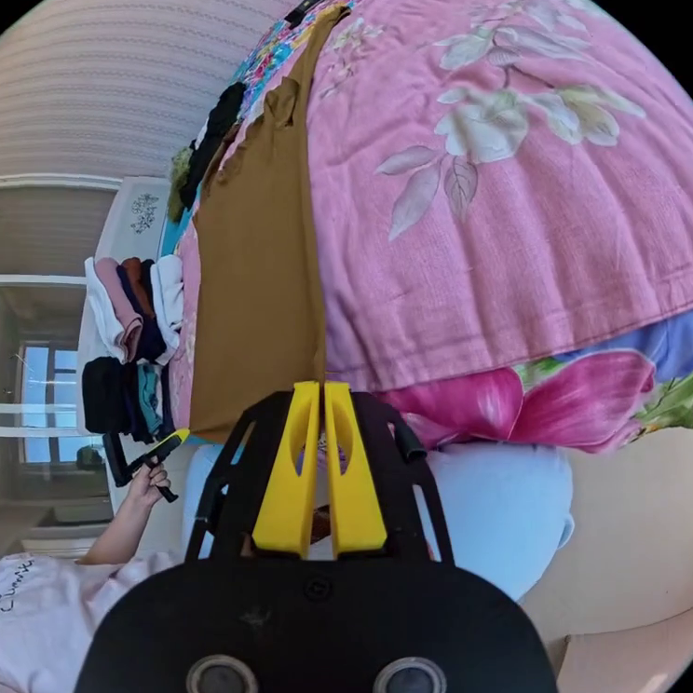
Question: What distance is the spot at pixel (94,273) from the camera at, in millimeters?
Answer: The camera is 548 millimeters from the spot at pixel (94,273).

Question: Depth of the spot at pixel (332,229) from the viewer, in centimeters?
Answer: 21.3 centimeters or so.

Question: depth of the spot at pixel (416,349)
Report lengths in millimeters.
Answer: Looks like 167 millimeters.

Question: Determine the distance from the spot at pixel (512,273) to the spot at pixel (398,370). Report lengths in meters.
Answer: The distance is about 0.093 meters.

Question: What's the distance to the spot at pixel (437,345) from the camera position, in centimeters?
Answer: Roughly 15.9 centimeters.

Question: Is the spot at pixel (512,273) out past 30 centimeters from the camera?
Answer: No.

